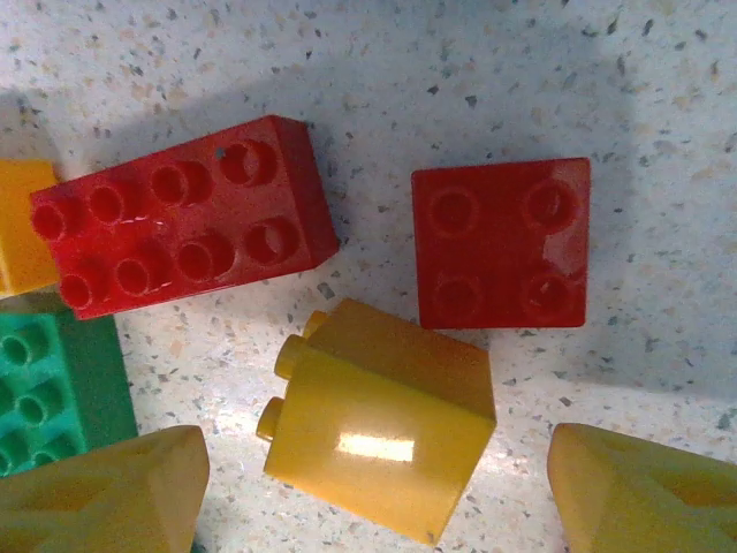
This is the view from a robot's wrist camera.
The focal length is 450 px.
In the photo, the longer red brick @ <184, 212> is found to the left of the gripper.
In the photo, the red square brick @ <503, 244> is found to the right of the gripper.
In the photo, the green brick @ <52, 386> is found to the left of the gripper.
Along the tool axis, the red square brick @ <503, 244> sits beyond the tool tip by 1.0cm.
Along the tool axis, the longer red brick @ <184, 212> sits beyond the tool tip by 2.4cm.
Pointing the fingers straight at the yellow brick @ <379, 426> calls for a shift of 0.0cm to the right and 1.1cm up.
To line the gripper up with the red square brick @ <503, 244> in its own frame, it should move 2.3cm to the right and 4.1cm up.
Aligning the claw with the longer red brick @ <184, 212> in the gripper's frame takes 4.1cm to the left and 4.3cm up.
